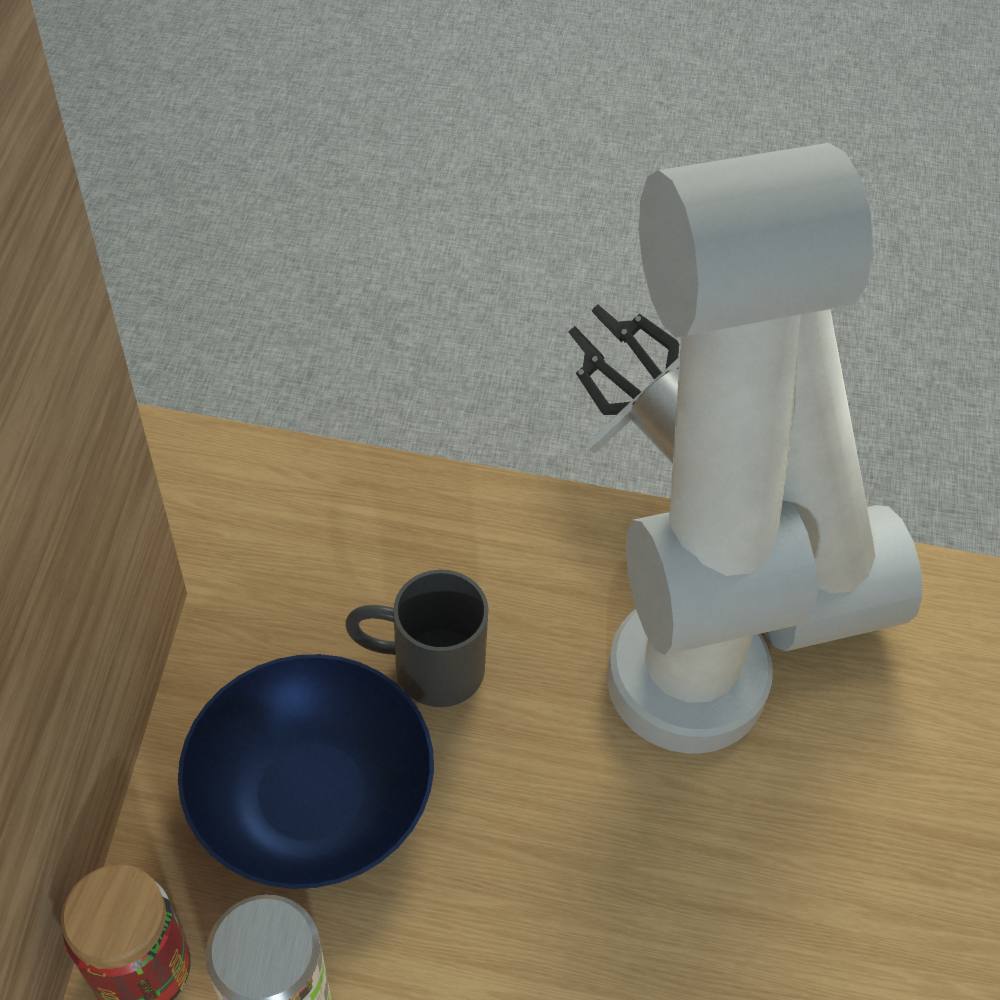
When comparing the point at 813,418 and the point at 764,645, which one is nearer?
the point at 813,418

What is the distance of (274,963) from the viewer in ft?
2.70

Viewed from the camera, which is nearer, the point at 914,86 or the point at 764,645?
the point at 764,645

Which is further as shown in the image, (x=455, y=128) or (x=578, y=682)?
(x=455, y=128)

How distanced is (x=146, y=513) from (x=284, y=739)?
7.65 inches

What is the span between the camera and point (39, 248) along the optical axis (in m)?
0.73

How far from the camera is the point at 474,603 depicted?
3.413ft

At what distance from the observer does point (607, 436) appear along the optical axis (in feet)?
3.71

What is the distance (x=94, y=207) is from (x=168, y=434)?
1402 millimetres

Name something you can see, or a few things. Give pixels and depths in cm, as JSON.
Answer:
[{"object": "bowl", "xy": [306, 771], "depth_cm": 102.1}, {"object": "jar", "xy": [125, 936], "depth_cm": 84.3}]

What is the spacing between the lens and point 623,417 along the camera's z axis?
1.12 meters

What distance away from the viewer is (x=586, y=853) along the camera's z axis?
39.27 inches

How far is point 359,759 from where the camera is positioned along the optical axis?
40.46 inches

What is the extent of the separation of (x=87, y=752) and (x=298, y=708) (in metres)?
0.17

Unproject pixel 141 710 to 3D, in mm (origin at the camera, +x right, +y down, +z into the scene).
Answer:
(-256, 150, 1023)

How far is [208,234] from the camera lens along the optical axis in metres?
2.43

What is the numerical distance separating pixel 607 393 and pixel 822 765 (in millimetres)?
1270

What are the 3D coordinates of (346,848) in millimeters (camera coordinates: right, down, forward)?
(-106, 240, 984)
